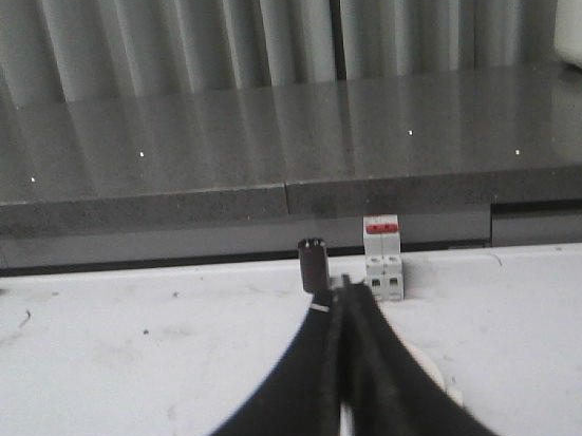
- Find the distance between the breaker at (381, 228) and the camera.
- about 0.513 m
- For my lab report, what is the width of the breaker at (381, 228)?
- about 0.034 m
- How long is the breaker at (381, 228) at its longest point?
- about 0.085 m
